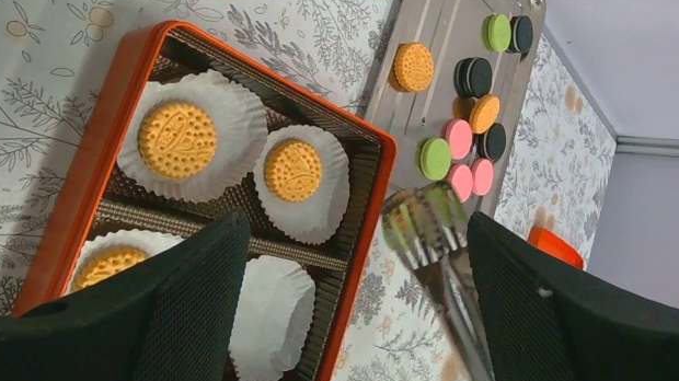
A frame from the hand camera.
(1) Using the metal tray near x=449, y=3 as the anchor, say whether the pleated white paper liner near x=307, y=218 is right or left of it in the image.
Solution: left
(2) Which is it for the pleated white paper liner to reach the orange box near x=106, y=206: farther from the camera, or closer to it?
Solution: closer
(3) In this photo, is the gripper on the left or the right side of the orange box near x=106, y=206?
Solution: right
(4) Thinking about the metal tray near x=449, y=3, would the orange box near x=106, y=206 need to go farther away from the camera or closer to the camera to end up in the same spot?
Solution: farther
